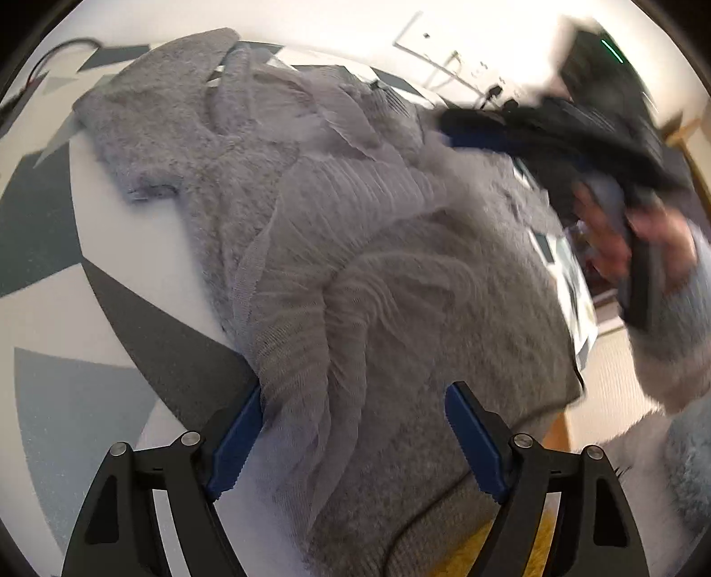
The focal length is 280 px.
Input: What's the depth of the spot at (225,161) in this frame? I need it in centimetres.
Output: 13.3 centimetres
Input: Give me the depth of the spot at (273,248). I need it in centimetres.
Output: 12.5 centimetres
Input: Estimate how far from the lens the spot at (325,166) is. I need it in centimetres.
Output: 16.0 centimetres
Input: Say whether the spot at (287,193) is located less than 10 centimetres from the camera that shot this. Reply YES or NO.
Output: NO
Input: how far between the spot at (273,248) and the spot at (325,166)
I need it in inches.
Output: 2.8 inches
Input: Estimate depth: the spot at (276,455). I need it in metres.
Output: 0.092 metres
